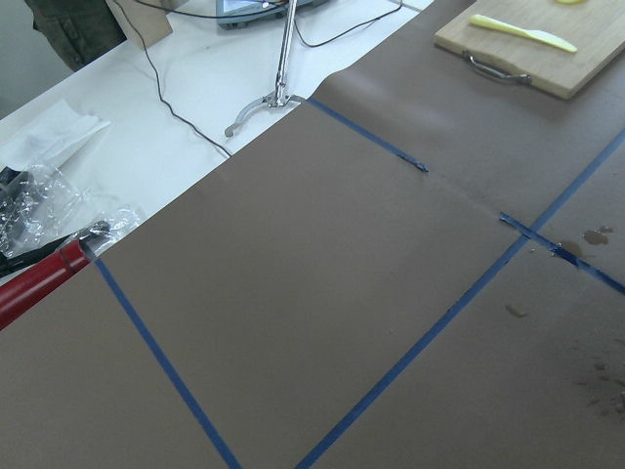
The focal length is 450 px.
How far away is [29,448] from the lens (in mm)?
496

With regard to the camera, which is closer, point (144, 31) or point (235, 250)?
point (235, 250)

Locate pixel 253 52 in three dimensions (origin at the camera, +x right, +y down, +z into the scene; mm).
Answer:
(-134, -417, 1024)

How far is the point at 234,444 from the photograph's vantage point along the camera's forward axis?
0.46 meters

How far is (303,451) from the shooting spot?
1.448 ft

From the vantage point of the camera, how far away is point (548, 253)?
0.51 meters

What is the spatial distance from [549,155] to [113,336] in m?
0.59

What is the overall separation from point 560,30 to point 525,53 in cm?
7.2

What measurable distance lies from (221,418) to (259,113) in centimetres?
61.3

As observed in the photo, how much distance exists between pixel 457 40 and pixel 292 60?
1.257 ft

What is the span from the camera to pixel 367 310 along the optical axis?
51.0 cm

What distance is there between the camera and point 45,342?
1.868 ft

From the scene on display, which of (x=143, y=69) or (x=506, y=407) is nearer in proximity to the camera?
(x=506, y=407)

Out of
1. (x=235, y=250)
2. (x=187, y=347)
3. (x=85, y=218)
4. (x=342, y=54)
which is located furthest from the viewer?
(x=342, y=54)

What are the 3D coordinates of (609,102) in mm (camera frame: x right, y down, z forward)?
(399, -181, 607)

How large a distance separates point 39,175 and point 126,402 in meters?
0.55

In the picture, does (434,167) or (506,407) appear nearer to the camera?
(506,407)

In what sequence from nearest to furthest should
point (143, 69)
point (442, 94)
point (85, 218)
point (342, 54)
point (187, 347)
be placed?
point (187, 347), point (442, 94), point (85, 218), point (342, 54), point (143, 69)

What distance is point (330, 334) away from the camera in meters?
0.50

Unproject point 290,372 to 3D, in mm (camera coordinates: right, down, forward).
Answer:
(-24, 145, 487)

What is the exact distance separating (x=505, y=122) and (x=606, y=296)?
27.3cm

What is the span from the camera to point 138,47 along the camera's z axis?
3.726ft

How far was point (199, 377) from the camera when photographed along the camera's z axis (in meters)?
0.50
